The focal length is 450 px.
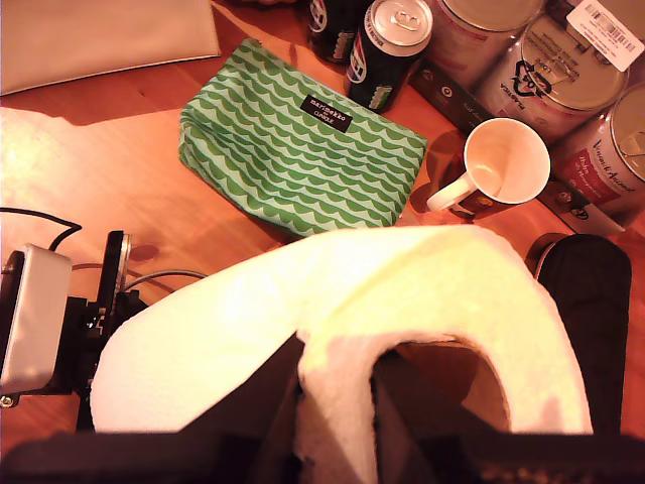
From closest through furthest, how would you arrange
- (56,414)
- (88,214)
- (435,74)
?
(56,414) < (88,214) < (435,74)

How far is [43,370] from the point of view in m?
0.229

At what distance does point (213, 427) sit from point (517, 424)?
0.067m

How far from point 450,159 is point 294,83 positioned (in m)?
0.188

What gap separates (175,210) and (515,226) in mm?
358

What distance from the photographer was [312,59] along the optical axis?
1.660 ft

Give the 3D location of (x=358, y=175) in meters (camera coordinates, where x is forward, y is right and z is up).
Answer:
(0.442, 0.028, 0.067)

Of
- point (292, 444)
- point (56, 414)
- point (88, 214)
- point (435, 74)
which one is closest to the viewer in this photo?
point (292, 444)

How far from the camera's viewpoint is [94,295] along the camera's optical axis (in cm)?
41.6

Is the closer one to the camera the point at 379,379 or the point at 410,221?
the point at 379,379

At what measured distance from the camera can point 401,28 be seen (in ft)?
1.294

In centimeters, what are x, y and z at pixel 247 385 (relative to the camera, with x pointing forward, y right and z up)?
(9.5, -1.7, -2.9)

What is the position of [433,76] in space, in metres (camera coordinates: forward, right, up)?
(0.480, 0.109, 0.177)

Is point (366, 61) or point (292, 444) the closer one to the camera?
point (292, 444)

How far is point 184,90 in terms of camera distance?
475 millimetres

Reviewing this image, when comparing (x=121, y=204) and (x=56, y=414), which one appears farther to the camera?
(x=121, y=204)

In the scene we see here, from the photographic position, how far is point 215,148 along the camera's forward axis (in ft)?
1.340

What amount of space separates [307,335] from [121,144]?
41.5 centimetres

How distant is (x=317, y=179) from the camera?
438mm

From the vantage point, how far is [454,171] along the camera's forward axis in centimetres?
46.5

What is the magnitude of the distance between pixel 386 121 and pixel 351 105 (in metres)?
0.041

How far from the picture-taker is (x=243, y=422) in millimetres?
80

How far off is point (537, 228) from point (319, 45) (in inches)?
12.14
